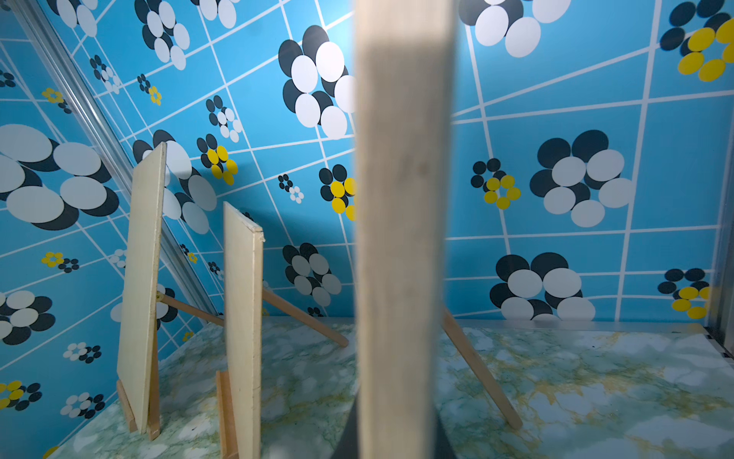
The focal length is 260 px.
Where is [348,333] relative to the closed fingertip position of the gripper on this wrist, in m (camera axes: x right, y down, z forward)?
(-0.074, 0.173, 0.472)

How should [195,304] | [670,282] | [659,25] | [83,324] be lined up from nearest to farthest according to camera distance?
[659,25]
[670,282]
[83,324]
[195,304]

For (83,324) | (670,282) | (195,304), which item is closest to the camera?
(670,282)

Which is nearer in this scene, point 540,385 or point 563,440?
point 563,440

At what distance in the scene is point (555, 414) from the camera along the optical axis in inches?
12.60

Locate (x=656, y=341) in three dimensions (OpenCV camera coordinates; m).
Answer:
(0.385, 0.153, 0.359)

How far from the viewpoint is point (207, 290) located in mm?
837

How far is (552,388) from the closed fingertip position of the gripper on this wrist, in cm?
37.6

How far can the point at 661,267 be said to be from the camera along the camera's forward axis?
0.38 m

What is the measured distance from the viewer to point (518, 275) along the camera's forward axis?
0.46m

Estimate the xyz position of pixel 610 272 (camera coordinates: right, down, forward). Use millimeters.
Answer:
(358, 70, 403)

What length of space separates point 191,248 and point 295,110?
0.57 meters

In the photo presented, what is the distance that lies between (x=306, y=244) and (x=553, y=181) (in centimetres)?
49.7

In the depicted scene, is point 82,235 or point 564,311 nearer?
point 564,311

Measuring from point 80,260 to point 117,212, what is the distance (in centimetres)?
13.0

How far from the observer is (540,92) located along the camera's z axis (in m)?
0.35

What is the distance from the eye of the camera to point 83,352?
610 millimetres

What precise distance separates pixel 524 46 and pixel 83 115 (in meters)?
0.98

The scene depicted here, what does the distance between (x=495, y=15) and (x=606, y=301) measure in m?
0.44

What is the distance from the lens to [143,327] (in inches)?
17.60

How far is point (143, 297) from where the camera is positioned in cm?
45.6

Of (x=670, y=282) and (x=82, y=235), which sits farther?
(x=82, y=235)

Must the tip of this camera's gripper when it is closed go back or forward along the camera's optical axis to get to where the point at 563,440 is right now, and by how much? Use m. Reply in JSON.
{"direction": "forward", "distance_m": 0.200}

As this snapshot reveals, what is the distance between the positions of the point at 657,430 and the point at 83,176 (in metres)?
1.15

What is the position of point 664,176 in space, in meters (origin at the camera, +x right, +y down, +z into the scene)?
(0.372, -0.060, 0.336)

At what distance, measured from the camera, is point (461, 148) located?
40.8 centimetres

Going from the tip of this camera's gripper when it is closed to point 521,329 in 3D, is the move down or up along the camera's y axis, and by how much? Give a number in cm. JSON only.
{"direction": "down", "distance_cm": 11.7}
